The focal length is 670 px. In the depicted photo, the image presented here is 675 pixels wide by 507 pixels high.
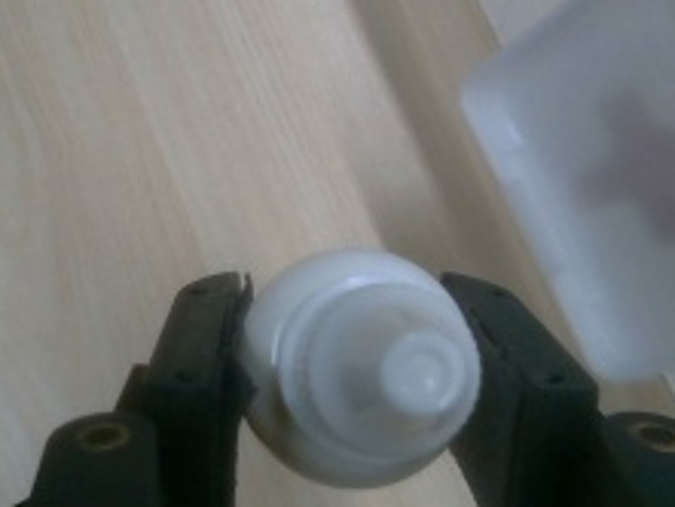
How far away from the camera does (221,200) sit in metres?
0.186

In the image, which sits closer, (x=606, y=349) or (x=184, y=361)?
(x=184, y=361)

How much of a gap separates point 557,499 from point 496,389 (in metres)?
0.014

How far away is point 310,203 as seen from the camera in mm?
189

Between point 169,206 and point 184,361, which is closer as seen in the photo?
point 184,361

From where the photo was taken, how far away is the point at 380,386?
74 millimetres

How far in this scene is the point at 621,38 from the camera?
0.410 feet

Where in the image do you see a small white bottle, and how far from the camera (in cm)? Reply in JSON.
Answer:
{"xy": [364, 374], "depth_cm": 7.6}

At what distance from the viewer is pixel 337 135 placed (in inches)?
7.59

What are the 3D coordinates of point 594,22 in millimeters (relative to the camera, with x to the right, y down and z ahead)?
(46, -42, 127)

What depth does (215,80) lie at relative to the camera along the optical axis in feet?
0.630

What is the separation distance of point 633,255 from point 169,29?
5.47 inches

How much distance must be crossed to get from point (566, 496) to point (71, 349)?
14.0 cm

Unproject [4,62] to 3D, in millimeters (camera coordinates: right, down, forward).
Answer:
(-97, -56, 188)

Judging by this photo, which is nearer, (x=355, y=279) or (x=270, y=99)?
(x=355, y=279)

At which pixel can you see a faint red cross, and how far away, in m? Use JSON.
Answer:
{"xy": [661, 169], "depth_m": 0.127}

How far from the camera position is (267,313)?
8.9cm

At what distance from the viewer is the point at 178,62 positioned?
0.192 meters

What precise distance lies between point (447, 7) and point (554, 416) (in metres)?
0.156
